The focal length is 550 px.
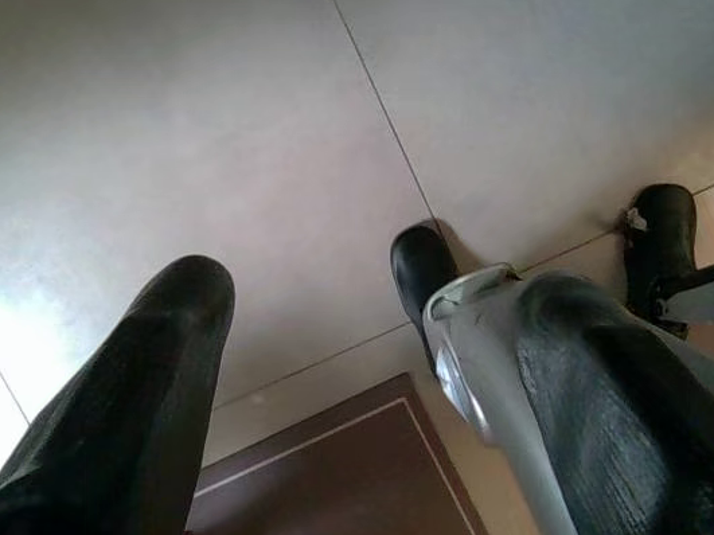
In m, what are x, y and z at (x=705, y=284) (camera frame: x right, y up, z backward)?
(0.344, -0.016, -0.548)

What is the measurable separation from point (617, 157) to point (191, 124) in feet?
1.622

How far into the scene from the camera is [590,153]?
633 millimetres

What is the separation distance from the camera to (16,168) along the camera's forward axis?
639 mm

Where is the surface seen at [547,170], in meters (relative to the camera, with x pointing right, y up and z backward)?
(0.220, 0.113, -0.636)

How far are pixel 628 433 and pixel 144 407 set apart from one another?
58 millimetres

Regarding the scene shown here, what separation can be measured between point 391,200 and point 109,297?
366 millimetres

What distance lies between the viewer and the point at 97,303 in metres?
0.666

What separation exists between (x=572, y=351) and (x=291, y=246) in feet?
1.915

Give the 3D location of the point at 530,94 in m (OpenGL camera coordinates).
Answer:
(0.197, 0.196, -0.622)

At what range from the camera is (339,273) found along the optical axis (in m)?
0.656

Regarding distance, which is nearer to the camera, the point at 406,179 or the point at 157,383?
the point at 157,383

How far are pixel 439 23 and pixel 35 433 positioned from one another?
633 millimetres

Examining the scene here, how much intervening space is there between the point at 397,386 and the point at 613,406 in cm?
62.6

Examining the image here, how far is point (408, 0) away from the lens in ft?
1.981

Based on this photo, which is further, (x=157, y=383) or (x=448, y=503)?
(x=448, y=503)

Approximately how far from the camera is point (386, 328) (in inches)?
26.14

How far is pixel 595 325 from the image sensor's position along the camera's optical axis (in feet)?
0.258

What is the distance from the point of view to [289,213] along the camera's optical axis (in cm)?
64.5

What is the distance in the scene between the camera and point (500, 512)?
0.707 metres

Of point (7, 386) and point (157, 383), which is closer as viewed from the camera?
point (157, 383)
